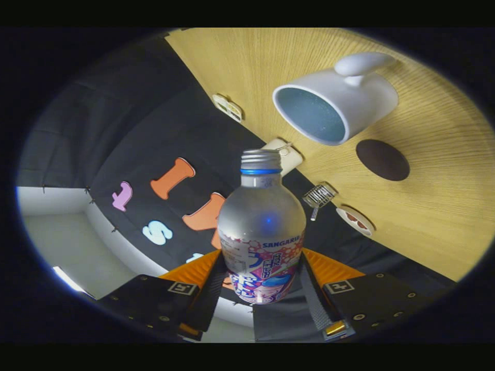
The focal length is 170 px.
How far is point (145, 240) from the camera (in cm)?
94.5
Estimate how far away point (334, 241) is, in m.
0.975
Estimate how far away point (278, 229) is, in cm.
10.0
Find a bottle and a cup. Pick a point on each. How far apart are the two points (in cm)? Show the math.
Bottle: pixel (262, 220), depth ≈ 10.0 cm
Cup: pixel (340, 98), depth ≈ 8.3 cm
Difference across the image ≈ 10.3 cm
Depth difference = 10.0 - 8.3 = 1.7 cm
Distance = √(difference across the image² + depth difference²) = √(10.3² + 1.7²) = 10.4 cm
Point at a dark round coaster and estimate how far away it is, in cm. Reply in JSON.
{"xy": [381, 157], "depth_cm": 20.2}
